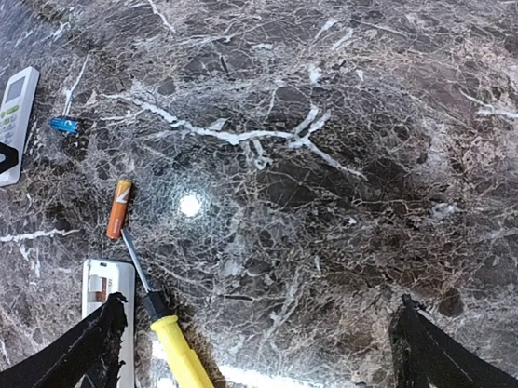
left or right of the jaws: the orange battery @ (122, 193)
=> left
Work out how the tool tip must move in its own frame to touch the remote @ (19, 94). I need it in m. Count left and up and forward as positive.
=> [+0.270, +0.036, +0.232]
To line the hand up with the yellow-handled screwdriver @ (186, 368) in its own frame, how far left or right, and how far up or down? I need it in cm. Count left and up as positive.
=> [+4.2, -9.5]
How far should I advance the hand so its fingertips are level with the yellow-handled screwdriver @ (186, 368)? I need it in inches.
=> 1.3
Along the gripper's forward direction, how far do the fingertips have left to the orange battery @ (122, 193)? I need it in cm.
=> 12.4
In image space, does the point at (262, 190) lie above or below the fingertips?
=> Above.
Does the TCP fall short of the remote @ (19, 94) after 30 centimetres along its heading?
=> No.
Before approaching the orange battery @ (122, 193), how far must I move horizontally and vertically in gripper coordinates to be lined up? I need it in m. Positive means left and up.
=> [+0.097, -0.024]
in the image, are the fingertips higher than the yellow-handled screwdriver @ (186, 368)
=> Yes.
